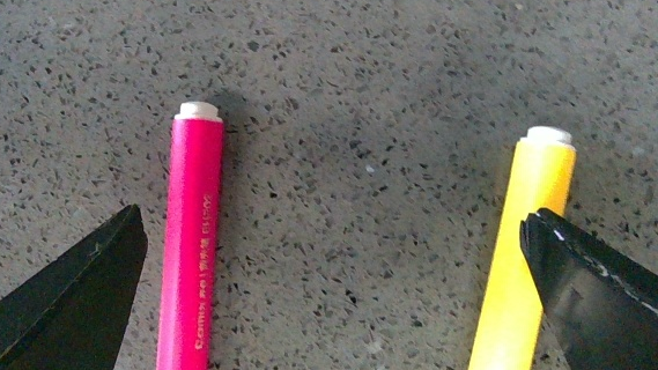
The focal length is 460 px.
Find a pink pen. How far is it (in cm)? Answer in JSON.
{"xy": [197, 126], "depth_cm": 14.1}
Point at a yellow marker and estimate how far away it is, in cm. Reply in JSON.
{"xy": [544, 163], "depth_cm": 12.8}
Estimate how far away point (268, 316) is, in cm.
14.3
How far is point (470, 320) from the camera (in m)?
0.135
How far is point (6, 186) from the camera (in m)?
0.161
